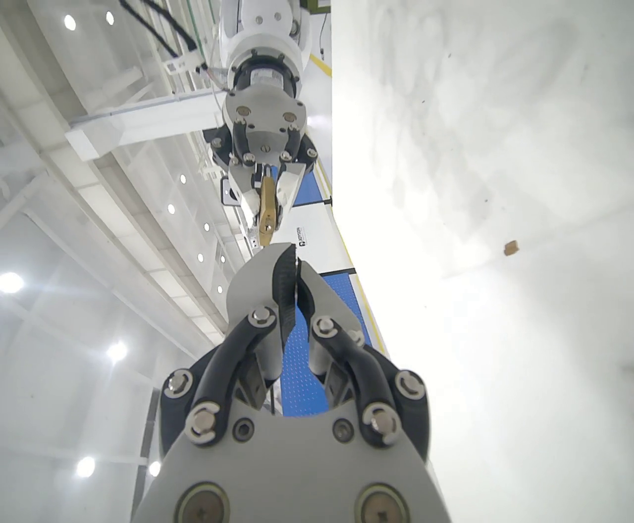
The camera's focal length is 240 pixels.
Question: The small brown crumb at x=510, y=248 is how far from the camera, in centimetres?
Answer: Roughly 16.8cm from the viewpoint.

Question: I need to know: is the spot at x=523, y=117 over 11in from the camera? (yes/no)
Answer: No.

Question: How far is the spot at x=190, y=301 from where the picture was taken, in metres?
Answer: 4.798m or so.

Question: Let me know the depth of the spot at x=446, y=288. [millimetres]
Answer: Around 254mm.

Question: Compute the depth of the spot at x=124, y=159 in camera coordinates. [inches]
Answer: I'd estimate 137.4in.

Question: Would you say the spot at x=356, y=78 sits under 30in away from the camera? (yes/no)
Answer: Yes.

